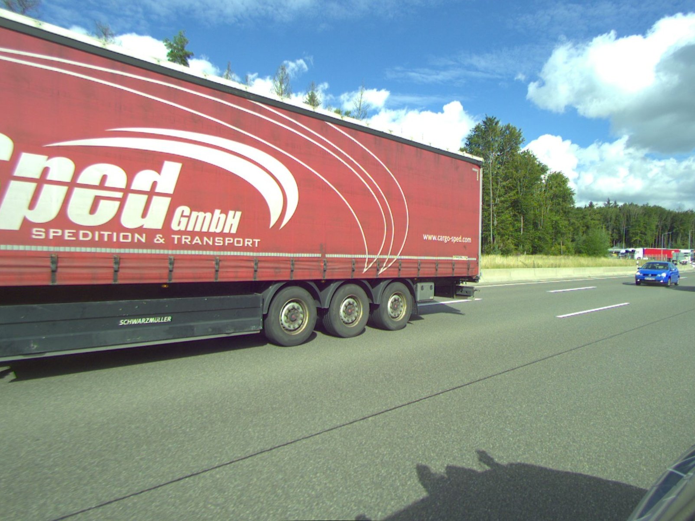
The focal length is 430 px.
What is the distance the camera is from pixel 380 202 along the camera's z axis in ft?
27.7

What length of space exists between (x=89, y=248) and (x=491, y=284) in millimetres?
21625

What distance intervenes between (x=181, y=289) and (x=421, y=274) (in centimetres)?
512

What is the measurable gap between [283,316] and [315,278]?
91cm

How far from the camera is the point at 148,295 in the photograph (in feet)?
19.4

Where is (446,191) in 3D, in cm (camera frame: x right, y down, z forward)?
(228, -153, 995)

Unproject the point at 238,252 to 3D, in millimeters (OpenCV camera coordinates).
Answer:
(-1624, -123, 6370)

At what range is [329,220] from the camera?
7.59m

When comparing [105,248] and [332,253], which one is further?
[332,253]

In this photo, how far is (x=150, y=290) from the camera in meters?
5.86

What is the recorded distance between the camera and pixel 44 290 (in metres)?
5.06

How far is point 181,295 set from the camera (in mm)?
6198

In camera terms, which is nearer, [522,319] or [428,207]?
[428,207]

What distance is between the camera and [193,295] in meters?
6.37

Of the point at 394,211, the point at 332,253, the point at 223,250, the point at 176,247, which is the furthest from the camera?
the point at 394,211

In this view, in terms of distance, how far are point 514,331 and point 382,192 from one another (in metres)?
3.82

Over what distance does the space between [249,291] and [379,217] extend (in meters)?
2.95

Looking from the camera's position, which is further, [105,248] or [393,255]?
[393,255]

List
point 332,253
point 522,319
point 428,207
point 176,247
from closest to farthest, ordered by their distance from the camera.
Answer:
point 176,247
point 332,253
point 428,207
point 522,319

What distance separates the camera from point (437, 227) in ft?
31.9

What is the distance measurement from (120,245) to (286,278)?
2.77m

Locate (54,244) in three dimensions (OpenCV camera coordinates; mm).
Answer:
(-3331, -174, 4814)

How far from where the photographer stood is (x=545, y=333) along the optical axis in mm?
8650
